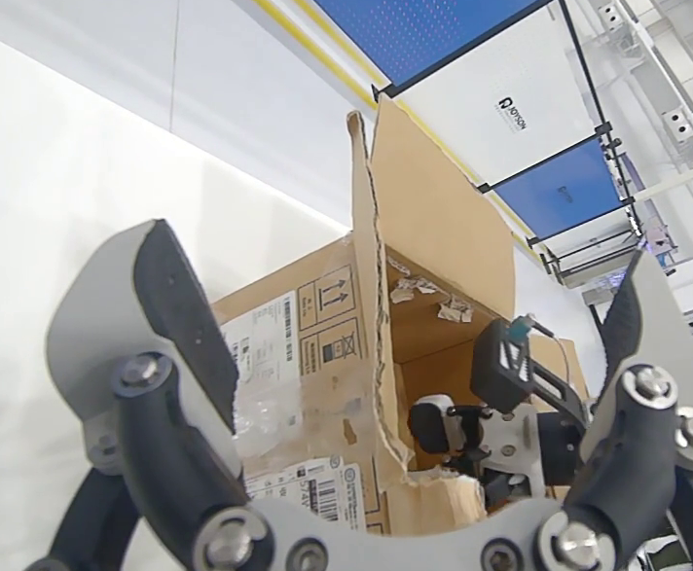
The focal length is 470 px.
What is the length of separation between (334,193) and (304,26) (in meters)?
0.869

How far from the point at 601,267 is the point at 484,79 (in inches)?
138.03

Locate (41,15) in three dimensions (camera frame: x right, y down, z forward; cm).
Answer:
(-72.1, -63.2, 108.3)

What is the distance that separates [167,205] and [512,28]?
244.3cm

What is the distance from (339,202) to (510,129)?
5.795 feet

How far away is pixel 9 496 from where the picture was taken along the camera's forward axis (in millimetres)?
273

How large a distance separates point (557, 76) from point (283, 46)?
1.685 metres

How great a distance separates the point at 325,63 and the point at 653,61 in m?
5.688

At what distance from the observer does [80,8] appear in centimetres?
117.3

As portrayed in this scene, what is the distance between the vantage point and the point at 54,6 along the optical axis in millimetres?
1116

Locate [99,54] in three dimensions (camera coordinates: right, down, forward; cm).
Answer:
(-62.8, -58.2, 117.7)

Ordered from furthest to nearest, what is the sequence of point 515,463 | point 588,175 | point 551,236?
1. point 551,236
2. point 588,175
3. point 515,463

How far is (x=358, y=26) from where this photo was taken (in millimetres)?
2164

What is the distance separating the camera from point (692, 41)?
213.14 inches

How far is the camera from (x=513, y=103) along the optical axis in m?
2.764

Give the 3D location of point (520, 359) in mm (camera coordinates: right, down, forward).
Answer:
(121, 52, 319)

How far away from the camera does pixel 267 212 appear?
517 millimetres

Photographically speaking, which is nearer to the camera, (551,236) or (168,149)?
(168,149)

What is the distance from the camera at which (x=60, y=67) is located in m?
1.079

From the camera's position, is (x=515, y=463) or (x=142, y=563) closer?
(x=142, y=563)

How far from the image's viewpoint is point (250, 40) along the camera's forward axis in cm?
174.0

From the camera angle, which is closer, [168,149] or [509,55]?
[168,149]

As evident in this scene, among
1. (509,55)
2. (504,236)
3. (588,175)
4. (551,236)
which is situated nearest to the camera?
(504,236)
